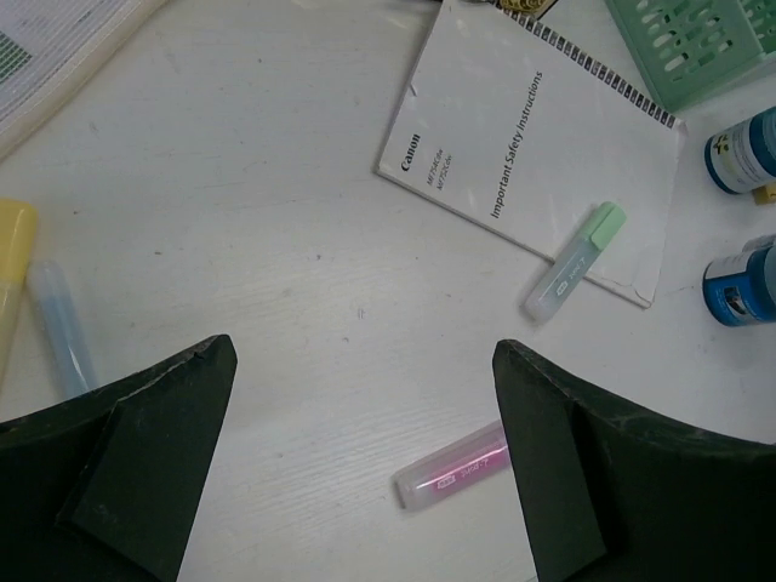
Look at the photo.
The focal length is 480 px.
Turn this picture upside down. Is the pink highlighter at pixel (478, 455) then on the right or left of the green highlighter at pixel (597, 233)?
right
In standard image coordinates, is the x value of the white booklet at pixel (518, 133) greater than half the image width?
yes
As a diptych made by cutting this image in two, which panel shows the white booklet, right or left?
right
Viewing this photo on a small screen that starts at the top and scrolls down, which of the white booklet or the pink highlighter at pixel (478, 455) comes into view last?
the pink highlighter
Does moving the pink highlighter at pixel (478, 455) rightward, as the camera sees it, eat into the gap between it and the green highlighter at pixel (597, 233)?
yes
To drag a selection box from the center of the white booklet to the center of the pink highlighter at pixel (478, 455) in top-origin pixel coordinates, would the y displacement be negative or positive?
positive
